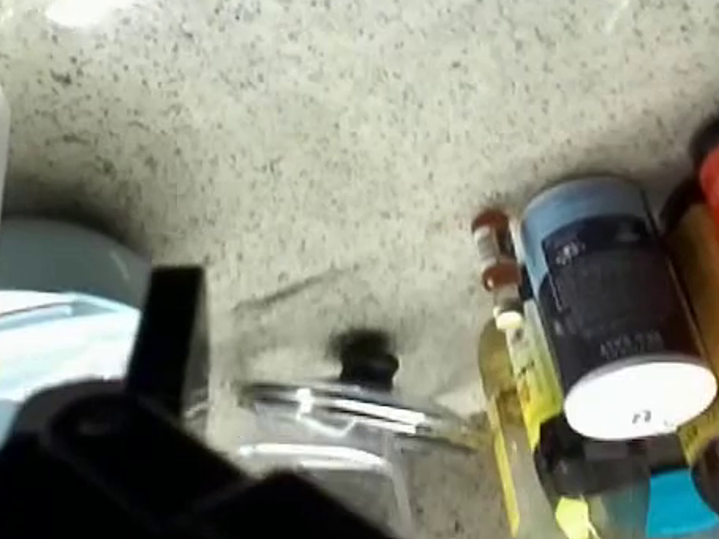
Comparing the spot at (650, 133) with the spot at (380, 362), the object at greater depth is the spot at (380, 362).
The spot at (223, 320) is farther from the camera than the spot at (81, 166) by 153 millimeters.
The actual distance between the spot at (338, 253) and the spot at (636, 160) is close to 202 millimeters.
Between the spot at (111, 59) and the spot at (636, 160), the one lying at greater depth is the spot at (636, 160).
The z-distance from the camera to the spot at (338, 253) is 781 millimeters.
